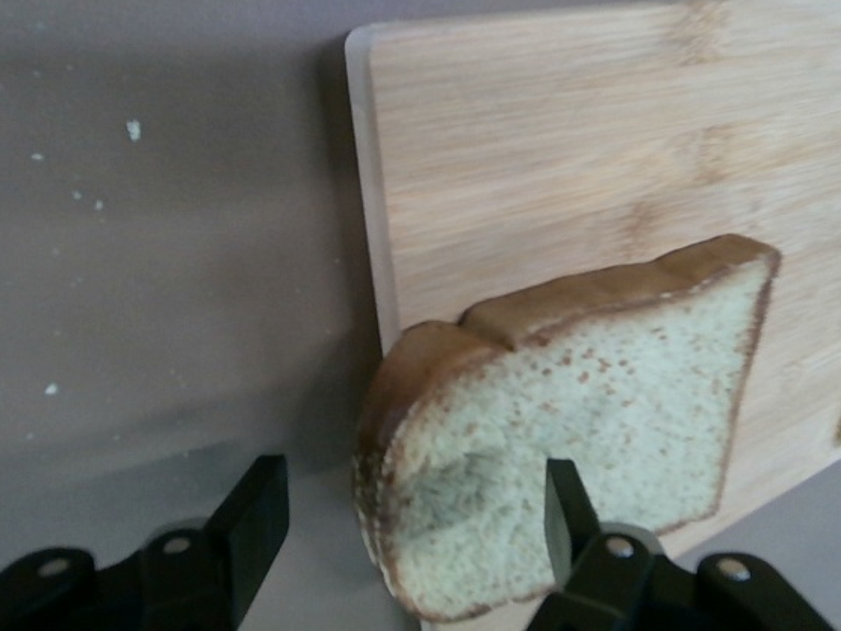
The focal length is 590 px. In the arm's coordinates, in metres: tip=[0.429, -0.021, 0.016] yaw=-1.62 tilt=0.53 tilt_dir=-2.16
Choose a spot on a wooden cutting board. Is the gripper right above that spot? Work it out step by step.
Wooden cutting board: pixel (577, 133)
Where the gripper would land: (420, 483)
Offset right in the picture ≈ 0.054 m
Offset up in the picture ≈ 0.092 m
Picture right, in the arm's axes = (cos(yaw), sin(yaw)) = (cos(-1.62), sin(-1.62)) = (-0.049, -0.999)
Picture up, in the arm's axes = (-sin(yaw), cos(yaw)) = (0.999, -0.049)
Move = offset right * picture right + offset up * picture up = 0.054 * (-0.049, -0.999) + 0.092 * (0.999, -0.049) = (0.089, -0.058) m
Target = tip + move = (0.429, -0.021) + (0.089, -0.058) = (0.518, -0.079) m
Distance to move = sqrt(0.089^2 + (-0.058)^2) = 0.106 m
Lined up (within 0.02 m)? 0.106 >= 0.02, so no
